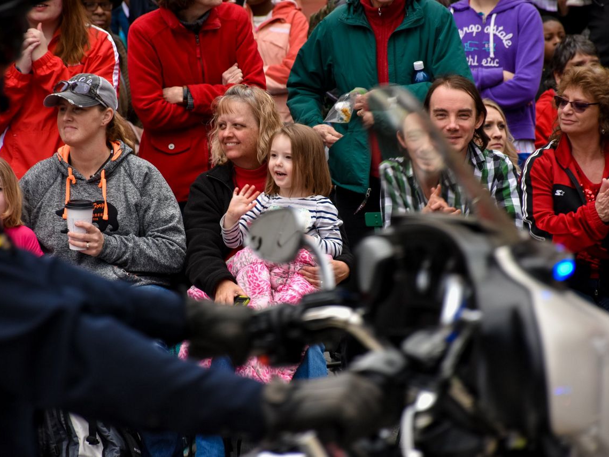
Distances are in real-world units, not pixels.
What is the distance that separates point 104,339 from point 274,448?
711 millimetres

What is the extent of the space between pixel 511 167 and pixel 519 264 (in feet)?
19.9

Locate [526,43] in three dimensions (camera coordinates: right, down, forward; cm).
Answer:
(180, -150, 1412)

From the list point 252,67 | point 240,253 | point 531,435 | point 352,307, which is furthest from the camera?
point 252,67

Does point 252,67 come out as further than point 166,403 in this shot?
Yes

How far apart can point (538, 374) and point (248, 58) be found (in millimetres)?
9416

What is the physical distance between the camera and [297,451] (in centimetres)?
416

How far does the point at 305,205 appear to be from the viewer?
10.8 meters

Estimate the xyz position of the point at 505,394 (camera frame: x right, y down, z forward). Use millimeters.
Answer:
(405, 334, 3498)

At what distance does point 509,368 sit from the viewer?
349 cm

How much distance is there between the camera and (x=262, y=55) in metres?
15.0

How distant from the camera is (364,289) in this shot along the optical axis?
14.8ft

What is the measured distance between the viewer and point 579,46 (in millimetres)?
15127

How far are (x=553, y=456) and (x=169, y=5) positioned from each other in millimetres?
9096

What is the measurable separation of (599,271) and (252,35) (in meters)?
3.28

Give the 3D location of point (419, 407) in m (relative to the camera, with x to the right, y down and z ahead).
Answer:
(0.25, 0.39, 3.82)

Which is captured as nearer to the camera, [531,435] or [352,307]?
[531,435]

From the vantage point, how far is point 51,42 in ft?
40.1

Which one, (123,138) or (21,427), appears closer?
(21,427)

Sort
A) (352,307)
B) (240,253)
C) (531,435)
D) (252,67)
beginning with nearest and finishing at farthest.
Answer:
(531,435) < (352,307) < (240,253) < (252,67)

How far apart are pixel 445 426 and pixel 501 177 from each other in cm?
590

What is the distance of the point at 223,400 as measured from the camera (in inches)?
140

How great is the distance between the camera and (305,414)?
11.5 ft
